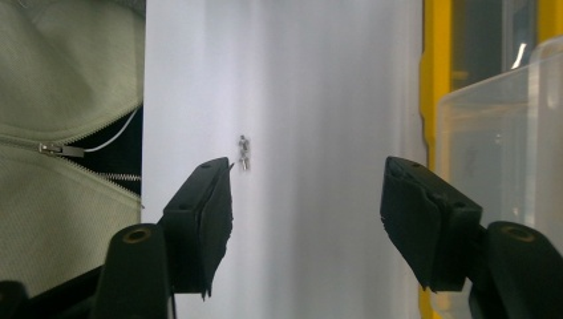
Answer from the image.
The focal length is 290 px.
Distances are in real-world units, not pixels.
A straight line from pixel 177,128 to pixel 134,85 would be 8 cm long.
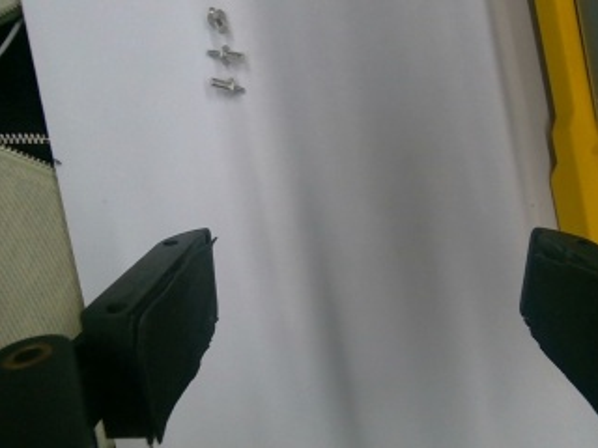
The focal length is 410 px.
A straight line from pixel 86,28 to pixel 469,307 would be 24 cm long.
